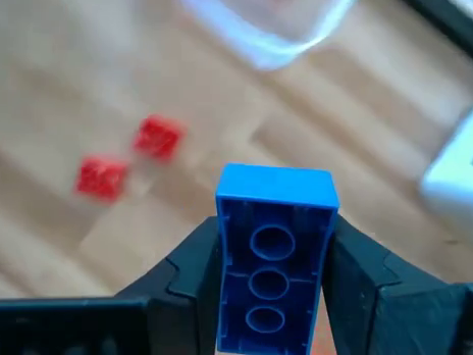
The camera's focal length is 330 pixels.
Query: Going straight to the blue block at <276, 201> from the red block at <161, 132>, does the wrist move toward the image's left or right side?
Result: right
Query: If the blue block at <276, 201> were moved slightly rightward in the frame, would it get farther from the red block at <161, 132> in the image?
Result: yes
